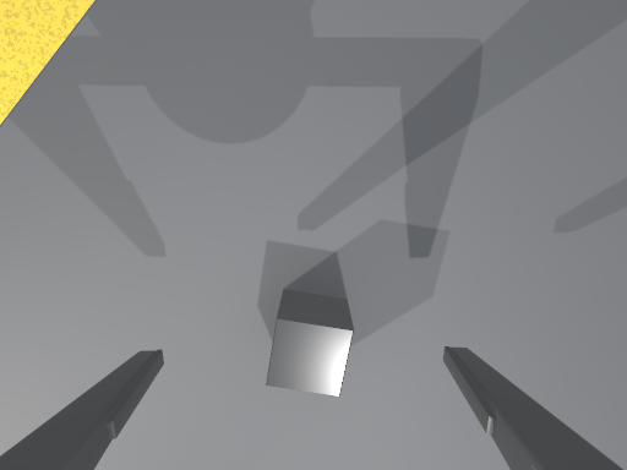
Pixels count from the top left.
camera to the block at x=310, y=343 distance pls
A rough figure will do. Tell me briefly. I'd say 141 mm.
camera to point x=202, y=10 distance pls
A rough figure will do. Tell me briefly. I'd say 142 mm.
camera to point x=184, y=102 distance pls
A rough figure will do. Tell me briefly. I'd say 150 mm.
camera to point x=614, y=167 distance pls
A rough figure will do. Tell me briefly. I'd say 155 mm.
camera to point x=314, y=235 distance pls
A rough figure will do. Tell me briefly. I'd say 163 mm.
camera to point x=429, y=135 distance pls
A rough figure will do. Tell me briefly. I'd say 153 mm.
